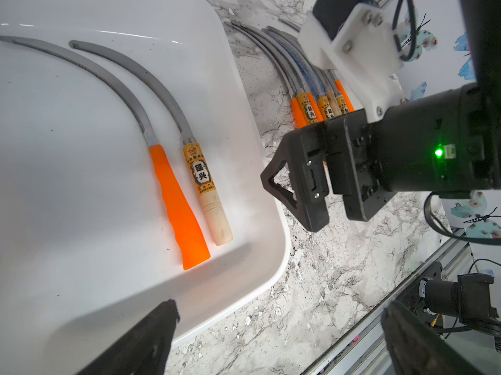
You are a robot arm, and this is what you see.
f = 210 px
### To keep clear of the wooden-handled sickle at (x=206, y=192), should the operator jog the gripper to the left or right, as seen in the camera image? Answer in JSON.
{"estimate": "right"}

### Judging by the camera image, is 'the gripper is not to the left of the wooden-handled sickle at (x=206, y=192)' false or true? Answer in JSON.
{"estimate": "true"}

